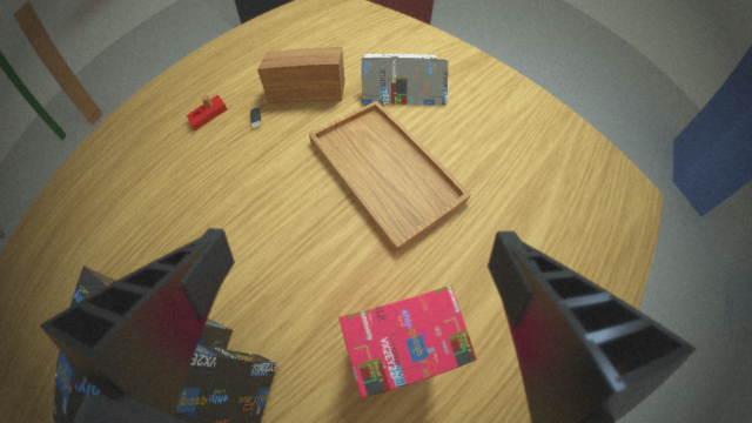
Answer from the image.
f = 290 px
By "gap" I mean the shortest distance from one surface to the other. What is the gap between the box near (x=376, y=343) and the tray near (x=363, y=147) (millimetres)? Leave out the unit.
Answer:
69
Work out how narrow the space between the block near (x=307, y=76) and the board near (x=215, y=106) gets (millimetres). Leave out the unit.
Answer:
77
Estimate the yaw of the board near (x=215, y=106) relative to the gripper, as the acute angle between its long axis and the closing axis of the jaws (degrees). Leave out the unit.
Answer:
42
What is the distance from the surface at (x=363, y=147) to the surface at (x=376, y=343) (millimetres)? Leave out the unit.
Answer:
275
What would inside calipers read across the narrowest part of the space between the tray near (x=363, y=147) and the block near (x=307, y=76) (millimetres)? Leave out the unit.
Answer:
46
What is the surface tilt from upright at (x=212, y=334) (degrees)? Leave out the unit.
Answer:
0
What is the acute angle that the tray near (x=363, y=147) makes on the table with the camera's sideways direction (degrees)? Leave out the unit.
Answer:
55
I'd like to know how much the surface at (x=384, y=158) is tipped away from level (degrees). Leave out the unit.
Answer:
0
